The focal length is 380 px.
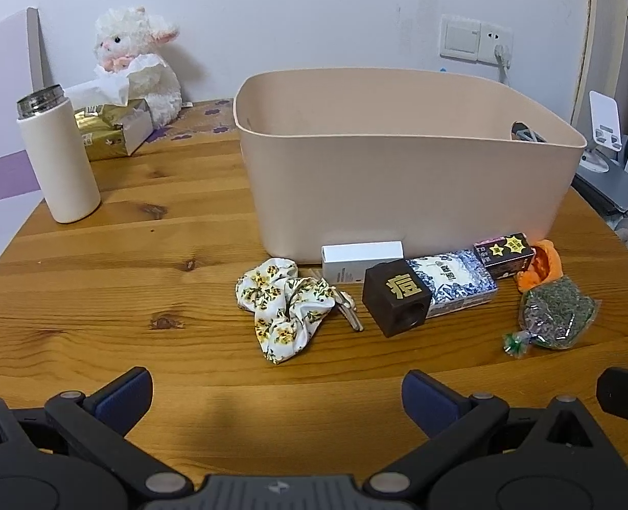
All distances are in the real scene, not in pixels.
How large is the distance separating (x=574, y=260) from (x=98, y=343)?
1.416ft

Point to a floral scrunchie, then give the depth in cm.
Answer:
(283, 300), 24.6 cm

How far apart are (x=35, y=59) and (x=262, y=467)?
2.551 feet

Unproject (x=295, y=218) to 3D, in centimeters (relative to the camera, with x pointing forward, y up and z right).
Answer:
(26.3, 2.5, -1.3)

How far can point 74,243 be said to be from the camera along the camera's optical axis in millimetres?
340

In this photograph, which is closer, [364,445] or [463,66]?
[364,445]

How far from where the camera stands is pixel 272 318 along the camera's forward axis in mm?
242

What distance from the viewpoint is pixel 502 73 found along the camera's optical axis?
2.251ft

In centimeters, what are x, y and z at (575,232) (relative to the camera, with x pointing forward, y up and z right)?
(35.4, 3.1, 29.5)

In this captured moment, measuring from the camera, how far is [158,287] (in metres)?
0.290

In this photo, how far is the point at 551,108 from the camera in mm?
742

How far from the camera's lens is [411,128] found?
424 millimetres

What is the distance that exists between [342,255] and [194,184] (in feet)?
0.753

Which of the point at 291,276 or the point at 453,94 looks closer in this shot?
the point at 291,276

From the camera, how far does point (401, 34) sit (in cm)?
63.4

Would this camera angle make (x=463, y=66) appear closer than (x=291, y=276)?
No

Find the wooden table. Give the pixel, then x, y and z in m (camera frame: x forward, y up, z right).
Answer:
(73, 305), at (0.272, -0.040, -0.201)

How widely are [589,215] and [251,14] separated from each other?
0.626 meters

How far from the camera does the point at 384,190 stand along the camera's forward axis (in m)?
0.249
